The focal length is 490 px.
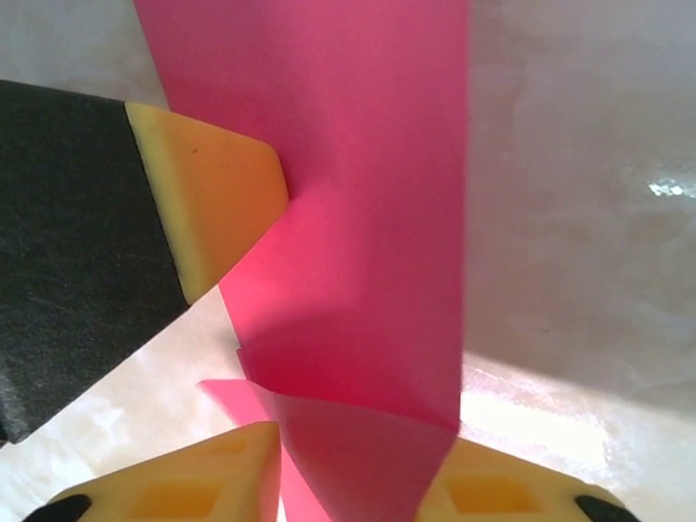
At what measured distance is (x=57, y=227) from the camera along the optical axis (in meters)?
0.065

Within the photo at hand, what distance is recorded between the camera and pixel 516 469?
71 mm

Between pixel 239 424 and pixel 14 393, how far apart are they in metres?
0.083

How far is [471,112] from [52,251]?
0.258 feet

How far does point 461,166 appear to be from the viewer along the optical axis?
102mm

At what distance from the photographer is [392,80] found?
0.335ft

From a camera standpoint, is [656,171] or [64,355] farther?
[656,171]

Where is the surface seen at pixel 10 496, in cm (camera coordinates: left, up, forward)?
(13.6, -9.5, 19.1)

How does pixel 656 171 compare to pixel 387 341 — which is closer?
pixel 656 171

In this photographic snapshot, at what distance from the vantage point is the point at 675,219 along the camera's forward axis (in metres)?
0.093

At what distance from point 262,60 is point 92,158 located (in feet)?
0.180

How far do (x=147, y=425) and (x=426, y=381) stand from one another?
0.094 metres

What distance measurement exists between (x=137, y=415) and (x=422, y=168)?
0.119m

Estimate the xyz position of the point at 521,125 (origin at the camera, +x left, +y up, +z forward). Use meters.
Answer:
(-0.034, 0.027, 0.097)

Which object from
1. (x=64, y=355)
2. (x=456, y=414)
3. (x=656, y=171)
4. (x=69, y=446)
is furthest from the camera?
(x=69, y=446)

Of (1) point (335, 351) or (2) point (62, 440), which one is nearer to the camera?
(1) point (335, 351)

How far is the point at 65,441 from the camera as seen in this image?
170mm

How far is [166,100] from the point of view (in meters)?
0.120

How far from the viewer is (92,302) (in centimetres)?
6.8

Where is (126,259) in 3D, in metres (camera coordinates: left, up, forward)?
(0.033, 0.000, 0.071)

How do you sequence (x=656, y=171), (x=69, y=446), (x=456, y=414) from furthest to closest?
(x=69, y=446)
(x=456, y=414)
(x=656, y=171)

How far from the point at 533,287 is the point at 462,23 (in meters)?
0.055

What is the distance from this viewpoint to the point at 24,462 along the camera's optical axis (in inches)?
7.15
